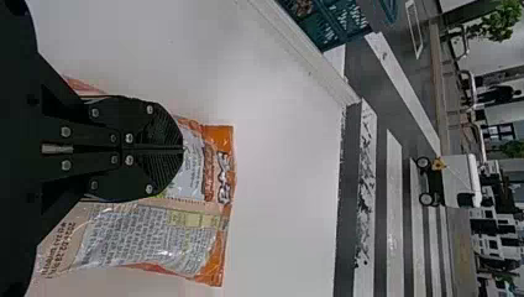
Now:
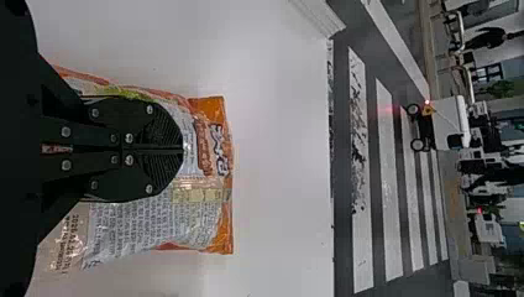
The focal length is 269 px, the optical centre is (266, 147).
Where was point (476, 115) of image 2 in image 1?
[488, 174]
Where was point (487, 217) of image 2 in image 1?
[500, 284]
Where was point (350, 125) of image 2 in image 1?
[358, 174]
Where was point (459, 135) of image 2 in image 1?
[469, 194]
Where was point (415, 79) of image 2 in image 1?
[426, 133]
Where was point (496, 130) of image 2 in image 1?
[509, 190]
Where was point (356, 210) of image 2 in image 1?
[359, 265]
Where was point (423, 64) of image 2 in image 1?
[434, 118]
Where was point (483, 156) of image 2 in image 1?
[495, 216]
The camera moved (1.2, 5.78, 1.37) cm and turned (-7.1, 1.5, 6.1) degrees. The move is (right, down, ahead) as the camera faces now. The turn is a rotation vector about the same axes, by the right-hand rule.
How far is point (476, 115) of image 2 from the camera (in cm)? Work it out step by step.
Match in image 1: (488, 174)
Lens distortion: small
Corrected for the turn = (488, 174) rotated by (7.1, -1.5, -6.1) degrees = (476, 118)
Parallax in y = 118 − 115 = 3 px, too small to triangulate
Estimated depth ≈ 744.4 cm
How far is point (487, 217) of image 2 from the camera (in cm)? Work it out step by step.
Match in image 1: (500, 284)
Lens distortion: small
Corrected for the turn = (500, 284) rotated by (7.1, -1.5, -6.1) degrees = (488, 219)
Parallax in y = 219 − 217 = 2 px, too small to triangulate
Estimated depth ≈ 723.0 cm
